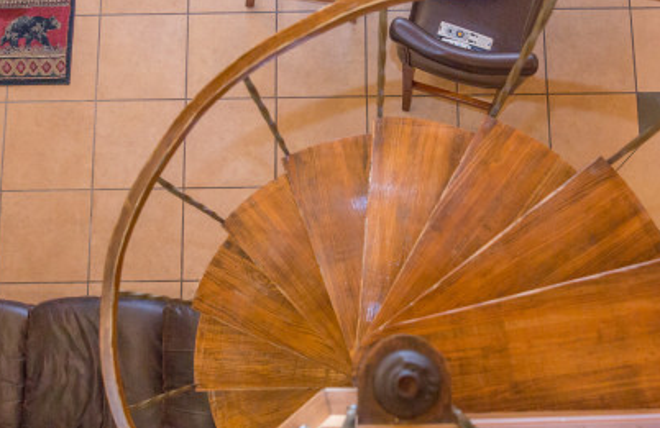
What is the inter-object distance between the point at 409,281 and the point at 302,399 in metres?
0.58

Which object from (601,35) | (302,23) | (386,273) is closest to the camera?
(302,23)

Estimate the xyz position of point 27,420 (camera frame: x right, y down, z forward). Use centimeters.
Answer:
(-109, 74, 283)

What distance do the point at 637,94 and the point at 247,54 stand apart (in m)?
2.01

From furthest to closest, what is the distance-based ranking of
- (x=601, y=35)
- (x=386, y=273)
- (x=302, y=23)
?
(x=601, y=35), (x=386, y=273), (x=302, y=23)

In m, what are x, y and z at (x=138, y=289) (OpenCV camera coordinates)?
(-0.78, 0.30, 3.14)

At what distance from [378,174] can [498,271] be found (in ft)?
1.58

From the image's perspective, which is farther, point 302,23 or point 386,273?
point 386,273

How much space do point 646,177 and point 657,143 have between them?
160 millimetres

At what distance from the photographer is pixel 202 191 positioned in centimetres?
317

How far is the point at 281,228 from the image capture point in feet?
7.56

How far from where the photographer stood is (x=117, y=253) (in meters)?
2.08

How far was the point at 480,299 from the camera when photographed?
1.84 metres

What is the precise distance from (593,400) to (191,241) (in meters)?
1.95

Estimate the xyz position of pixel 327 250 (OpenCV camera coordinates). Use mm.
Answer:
(-3, 101, 2159)

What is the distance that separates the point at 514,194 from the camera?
2.01 meters

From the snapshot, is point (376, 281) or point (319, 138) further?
point (319, 138)

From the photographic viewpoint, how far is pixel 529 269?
6.01 feet

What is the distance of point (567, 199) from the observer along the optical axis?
1.82 m

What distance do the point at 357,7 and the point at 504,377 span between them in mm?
906

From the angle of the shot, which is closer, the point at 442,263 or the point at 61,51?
the point at 442,263

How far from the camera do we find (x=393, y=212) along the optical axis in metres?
2.08

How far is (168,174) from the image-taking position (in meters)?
3.19
